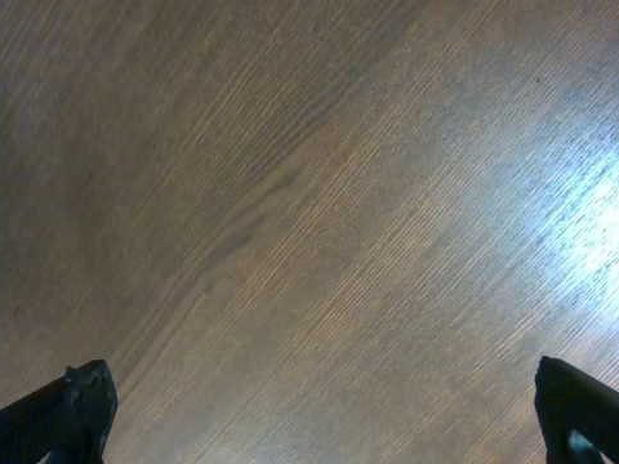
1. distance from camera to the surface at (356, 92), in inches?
10.3
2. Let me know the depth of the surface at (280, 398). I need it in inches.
11.9
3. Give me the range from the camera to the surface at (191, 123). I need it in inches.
10.8
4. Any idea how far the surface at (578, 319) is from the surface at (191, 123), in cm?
28.8
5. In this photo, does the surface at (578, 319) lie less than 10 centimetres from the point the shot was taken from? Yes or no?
No.
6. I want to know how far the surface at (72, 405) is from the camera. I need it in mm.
83
